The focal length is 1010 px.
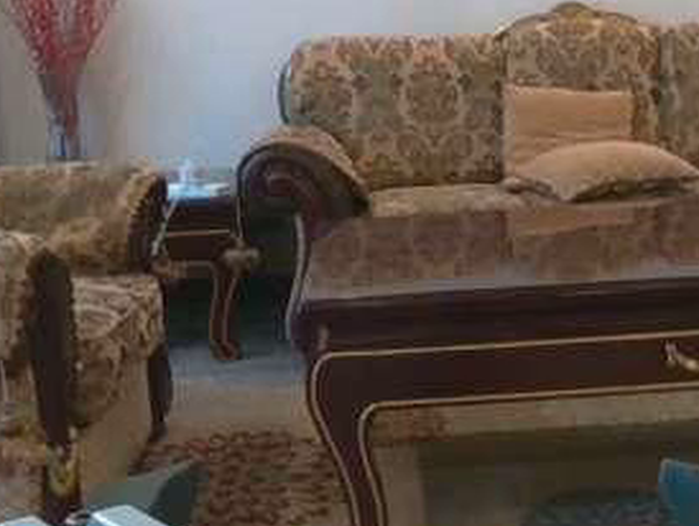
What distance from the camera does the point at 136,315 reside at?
1.994 metres

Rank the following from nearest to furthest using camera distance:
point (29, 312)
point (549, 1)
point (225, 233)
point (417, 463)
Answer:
point (29, 312)
point (417, 463)
point (225, 233)
point (549, 1)

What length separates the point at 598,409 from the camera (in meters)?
2.513

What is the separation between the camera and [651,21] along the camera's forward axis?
12.132ft

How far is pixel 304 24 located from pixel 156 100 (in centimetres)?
61.8

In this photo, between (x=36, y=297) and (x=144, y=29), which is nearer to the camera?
(x=36, y=297)

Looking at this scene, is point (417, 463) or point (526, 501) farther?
point (417, 463)

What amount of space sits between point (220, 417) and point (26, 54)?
1.816 metres

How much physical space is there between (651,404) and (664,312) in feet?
2.902

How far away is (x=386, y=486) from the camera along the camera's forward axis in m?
2.144

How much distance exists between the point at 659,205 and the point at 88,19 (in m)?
2.204

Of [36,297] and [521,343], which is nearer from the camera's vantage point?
[36,297]

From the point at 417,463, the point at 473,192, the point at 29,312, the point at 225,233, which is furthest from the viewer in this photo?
the point at 473,192

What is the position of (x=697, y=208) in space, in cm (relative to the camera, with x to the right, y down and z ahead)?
(80.6, -12.7, 230.0)

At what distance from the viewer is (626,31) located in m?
3.474

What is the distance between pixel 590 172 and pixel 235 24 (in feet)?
4.965

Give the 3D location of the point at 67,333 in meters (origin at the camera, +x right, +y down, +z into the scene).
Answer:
(-0.466, 0.116, 1.683)

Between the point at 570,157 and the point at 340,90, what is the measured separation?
0.869m

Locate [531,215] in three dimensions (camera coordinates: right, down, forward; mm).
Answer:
(425, -110, 2325)

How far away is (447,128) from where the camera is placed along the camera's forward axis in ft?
11.268

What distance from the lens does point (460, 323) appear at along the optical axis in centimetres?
169.2

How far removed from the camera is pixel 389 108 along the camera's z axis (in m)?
3.438

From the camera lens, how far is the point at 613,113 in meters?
3.375
